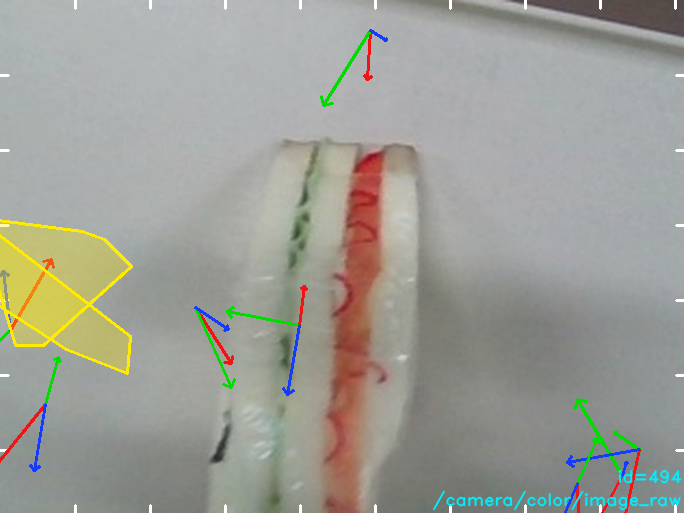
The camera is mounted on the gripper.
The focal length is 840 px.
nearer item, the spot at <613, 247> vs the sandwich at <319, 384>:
the sandwich at <319, 384>
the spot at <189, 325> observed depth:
29.7 centimeters
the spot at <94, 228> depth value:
29.0 centimeters
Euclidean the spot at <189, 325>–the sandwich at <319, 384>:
8.3 centimeters
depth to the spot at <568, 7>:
27.9 centimeters
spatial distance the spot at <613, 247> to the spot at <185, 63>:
16.0 centimeters
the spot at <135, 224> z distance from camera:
29.0 centimeters
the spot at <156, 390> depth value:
30.1 centimeters
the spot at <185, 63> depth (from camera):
28.0 centimeters
